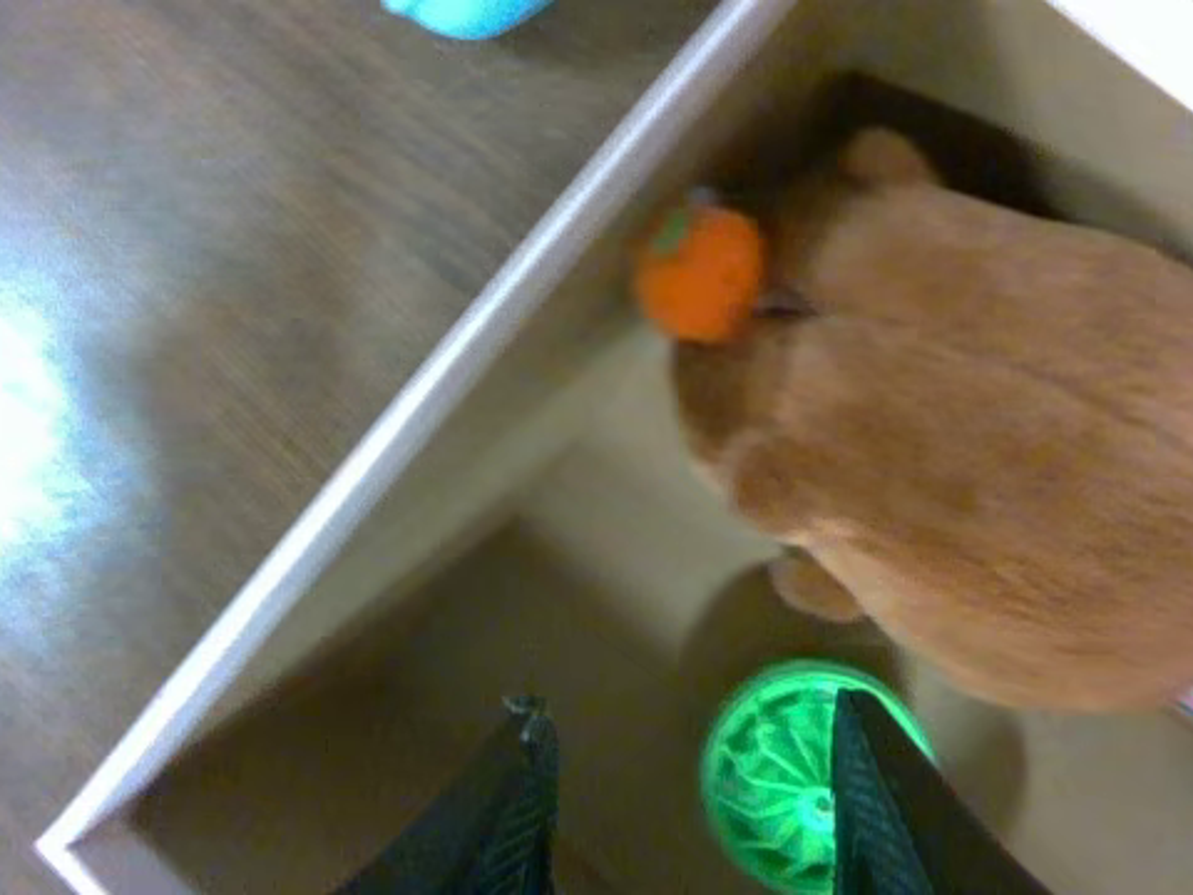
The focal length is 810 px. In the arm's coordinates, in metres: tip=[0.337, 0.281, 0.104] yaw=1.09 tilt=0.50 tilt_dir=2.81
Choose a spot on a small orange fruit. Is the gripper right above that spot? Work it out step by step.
Small orange fruit: pixel (704, 259)
Where the gripper would land: (707, 614)
Gap right in the image ≈ 0.003 m
Gap up in the image ≈ 0.065 m
Image right, in the arm's axes = (cos(yaw), sin(yaw)) = (cos(1.09), sin(1.09)) = (0.462, 0.887)
Image up, in the arm's axes = (-sin(yaw), cos(yaw)) = (-0.887, 0.462)
Move = gap right × image right + gap up × image up = 0.003 × (0.462, 0.887) + 0.065 × (-0.887, 0.462) = (-0.056, 0.033) m
New position = tip + move = (0.337, 0.281) + (-0.056, 0.033) = (0.281, 0.314) m
Length of the move = √((-0.056)² + 0.033²) = 0.065 m
Lined up (within 0.02 m)? 0.065 ≥ 0.02, so no
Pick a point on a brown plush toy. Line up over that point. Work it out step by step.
Brown plush toy: pixel (1017, 436)
Where the gripper would land: (707, 614)
Gap right in the image ≈ 0.044 m
Gap up in the image ≈ 0.037 m
Image right, in the arm's axes = (cos(yaw), sin(yaw)) = (cos(1.09), sin(1.09)) = (0.462, 0.887)
Image up, in the arm's axes = (-sin(yaw), cos(yaw)) = (-0.887, 0.462)
Move = gap right × image right + gap up × image up = 0.044 × (0.462, 0.887) + 0.037 × (-0.887, 0.462) = (-0.012, 0.056) m
New position = tip + move = (0.337, 0.281) + (-0.012, 0.056) = (0.325, 0.337) m
Length of the move = √((-0.012)² + 0.056²) = 0.057 m
Lined up already (within 0.02 m)? 0.057 ≥ 0.02, so no
